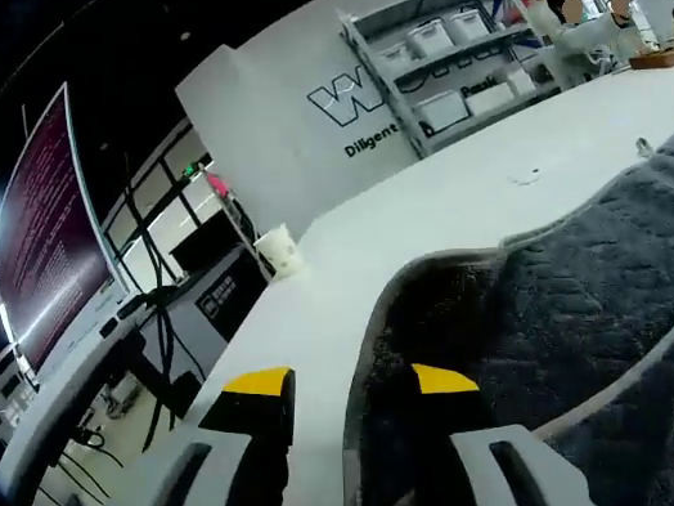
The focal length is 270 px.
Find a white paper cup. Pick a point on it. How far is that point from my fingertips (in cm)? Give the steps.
Where the fingertips would meet: at (342, 354), depth ≈ 12.4 cm
White paper cup: at (281, 250), depth ≈ 48.4 cm
Ahead = object depth - fingertip depth = 48.4 - 12.4 = 36.0 cm
Right of the fingertips ≈ -11.7 cm
Down from the fingertips ≈ -4.8 cm
Total distance = sqrt(ahead^2 + right^2 + down^2) = sqrt(36.0^2 + (-11.7)^2 + (-4.8)^2) = 38.2 cm
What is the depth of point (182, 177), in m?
3.028
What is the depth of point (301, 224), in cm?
260.0
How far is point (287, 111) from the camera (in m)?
2.303
